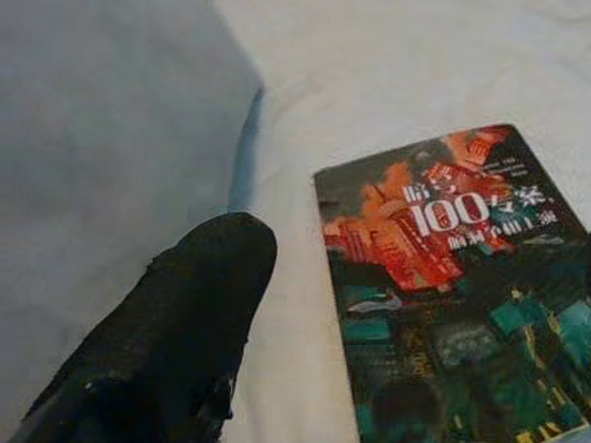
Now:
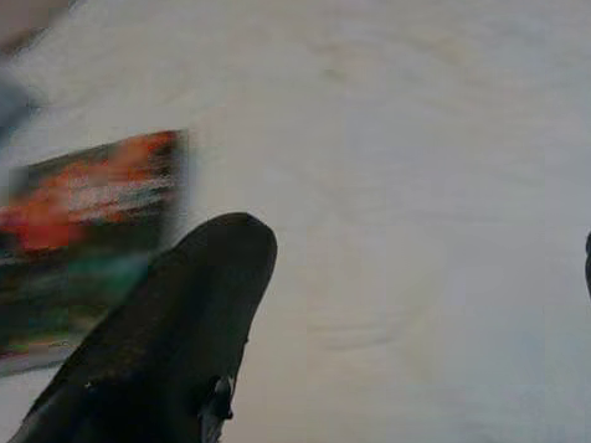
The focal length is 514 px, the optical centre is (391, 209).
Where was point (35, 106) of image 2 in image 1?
[263, 92]
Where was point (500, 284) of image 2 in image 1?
out of view
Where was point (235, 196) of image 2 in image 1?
out of view
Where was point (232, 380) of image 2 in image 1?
on the gripper
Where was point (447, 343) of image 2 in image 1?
out of view
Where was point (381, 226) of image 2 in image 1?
out of view
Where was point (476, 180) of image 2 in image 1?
out of view
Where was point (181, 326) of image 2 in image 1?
on the gripper
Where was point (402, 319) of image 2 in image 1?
out of view
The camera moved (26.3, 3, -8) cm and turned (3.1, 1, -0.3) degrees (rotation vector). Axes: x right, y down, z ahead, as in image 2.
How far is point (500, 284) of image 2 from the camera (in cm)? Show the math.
Same point in image 1: out of view, so can't triangulate
Estimated depth ≈ 33.6 cm
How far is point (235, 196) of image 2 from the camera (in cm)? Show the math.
Same point in image 1: out of view, so can't triangulate
Estimated depth ≈ 41.5 cm
